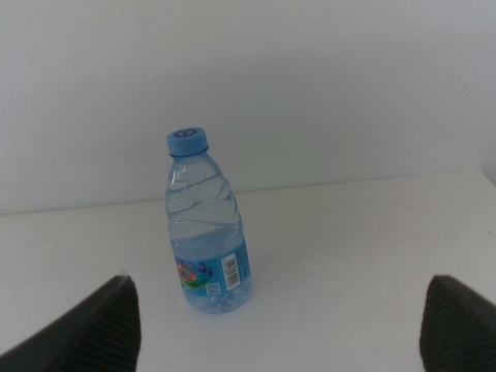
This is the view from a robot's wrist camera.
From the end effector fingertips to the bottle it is 27.3 cm.
